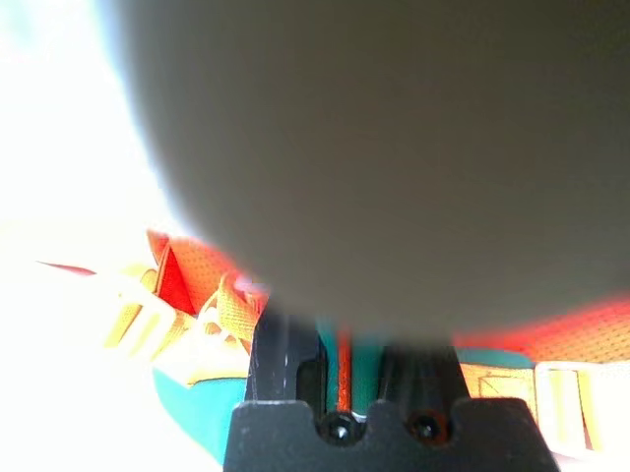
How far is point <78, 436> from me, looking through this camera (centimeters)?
Approximately 18.8 centimeters.
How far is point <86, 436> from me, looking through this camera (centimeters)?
Approximately 18.8 centimeters.
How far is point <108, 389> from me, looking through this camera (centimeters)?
Approximately 19.4 centimeters.
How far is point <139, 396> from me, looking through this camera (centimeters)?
Approximately 19.2 centimeters.
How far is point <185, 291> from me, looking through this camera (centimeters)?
Approximately 15.5 centimeters.
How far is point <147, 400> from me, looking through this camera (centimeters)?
Approximately 19.1 centimeters.
